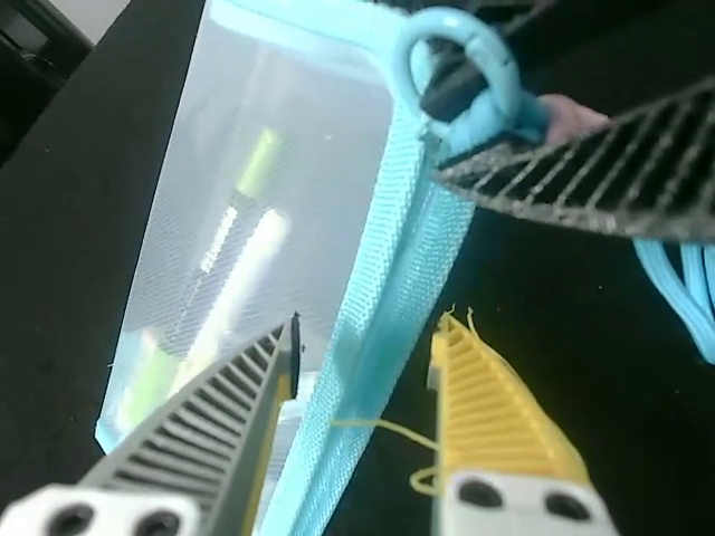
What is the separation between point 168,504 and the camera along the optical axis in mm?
72

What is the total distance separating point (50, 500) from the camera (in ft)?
0.231

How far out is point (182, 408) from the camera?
0.095 m

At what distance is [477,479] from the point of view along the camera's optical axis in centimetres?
7.6

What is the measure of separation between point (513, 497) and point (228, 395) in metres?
0.056

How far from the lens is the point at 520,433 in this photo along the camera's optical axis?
0.294 feet

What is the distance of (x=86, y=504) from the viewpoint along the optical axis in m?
0.071

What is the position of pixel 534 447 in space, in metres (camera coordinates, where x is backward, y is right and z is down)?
(-0.086, 0.030, 0.030)

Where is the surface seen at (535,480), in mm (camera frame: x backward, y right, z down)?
(-76, 27, 32)

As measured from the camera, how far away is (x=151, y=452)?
3.32 inches

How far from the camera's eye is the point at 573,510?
0.243ft

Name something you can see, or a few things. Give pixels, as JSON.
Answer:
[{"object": "light-blue ring", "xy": [464, 66]}]
